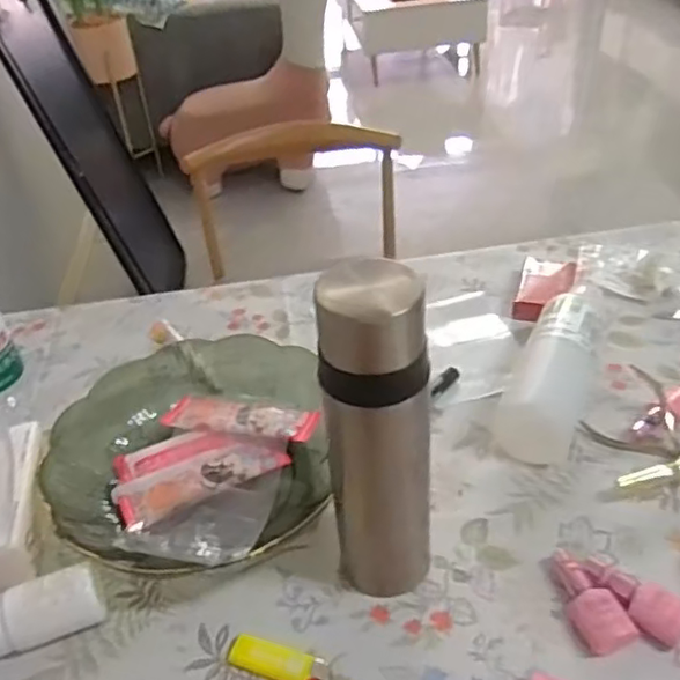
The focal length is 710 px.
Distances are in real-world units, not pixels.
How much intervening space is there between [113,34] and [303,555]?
2.342m

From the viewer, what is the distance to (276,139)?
51.28 inches

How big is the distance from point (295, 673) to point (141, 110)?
8.476 feet

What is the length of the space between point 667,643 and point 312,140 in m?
1.082

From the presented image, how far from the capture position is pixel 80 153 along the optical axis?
1.936 metres

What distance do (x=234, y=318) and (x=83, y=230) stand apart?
5.535 feet

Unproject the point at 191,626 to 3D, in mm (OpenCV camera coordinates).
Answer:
(-101, 195, 481)

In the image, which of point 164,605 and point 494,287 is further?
point 494,287

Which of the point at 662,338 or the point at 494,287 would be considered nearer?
the point at 662,338

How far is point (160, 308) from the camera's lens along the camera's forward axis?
78.2 centimetres

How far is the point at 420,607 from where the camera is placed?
48.3 centimetres

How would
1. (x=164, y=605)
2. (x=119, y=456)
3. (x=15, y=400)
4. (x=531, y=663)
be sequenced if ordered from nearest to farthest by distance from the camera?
1. (x=531, y=663)
2. (x=164, y=605)
3. (x=119, y=456)
4. (x=15, y=400)

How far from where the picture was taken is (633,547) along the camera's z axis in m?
0.508

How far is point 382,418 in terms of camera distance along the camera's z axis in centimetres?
40.9

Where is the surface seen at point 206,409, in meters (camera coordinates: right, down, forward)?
(-0.116, 0.061, 0.614)

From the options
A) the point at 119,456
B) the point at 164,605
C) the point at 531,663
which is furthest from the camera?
the point at 119,456

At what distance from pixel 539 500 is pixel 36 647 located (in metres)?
0.372

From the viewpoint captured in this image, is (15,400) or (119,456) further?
(15,400)

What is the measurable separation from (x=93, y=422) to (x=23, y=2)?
4.787 ft

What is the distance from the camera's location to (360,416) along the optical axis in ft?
1.337

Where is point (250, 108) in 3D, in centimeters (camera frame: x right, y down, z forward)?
(-32.7, -84.5, 256.9)

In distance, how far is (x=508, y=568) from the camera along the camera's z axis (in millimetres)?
500

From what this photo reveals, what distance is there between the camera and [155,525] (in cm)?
53.3
